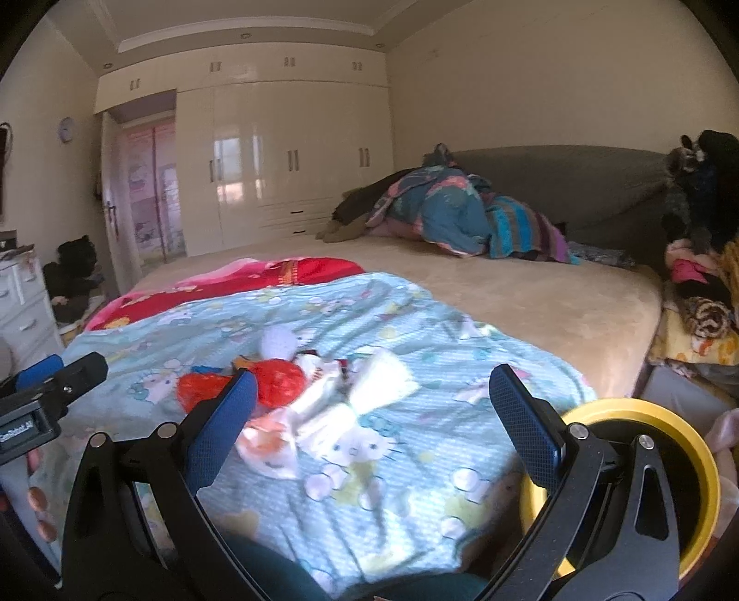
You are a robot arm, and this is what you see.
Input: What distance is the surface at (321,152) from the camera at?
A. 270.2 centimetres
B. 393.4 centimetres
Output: A
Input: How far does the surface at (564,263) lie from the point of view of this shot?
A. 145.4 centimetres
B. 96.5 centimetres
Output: B
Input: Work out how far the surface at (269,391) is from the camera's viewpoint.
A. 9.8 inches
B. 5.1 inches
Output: A
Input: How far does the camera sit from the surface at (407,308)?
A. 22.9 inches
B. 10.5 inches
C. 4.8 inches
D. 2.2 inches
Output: A
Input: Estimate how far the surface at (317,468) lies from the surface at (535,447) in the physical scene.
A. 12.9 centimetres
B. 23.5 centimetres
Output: B
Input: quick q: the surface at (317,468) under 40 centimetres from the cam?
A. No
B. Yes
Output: B
